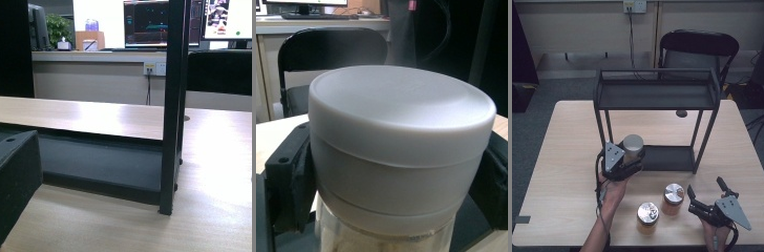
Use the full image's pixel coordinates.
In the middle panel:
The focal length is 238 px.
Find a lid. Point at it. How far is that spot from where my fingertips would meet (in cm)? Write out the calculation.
Where the fingertips would meet: at (387, 138), depth ≈ 11.4 cm
Lid: at (402, 132), depth ≈ 5.7 cm
Ahead = object depth − fingertip depth = 5.7 − 11.4 = -5.7 cm
Right of the fingertips ≈ -0.1 cm
Down from the fingertips ≈ -0.5 cm
Straight-line distance = √(ahead² + right² + down²) = √((-5.7)² + (-0.1)² + (-0.5)²) = 5.7 cm
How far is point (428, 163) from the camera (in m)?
0.061
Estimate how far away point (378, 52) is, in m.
1.100
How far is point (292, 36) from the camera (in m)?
0.926
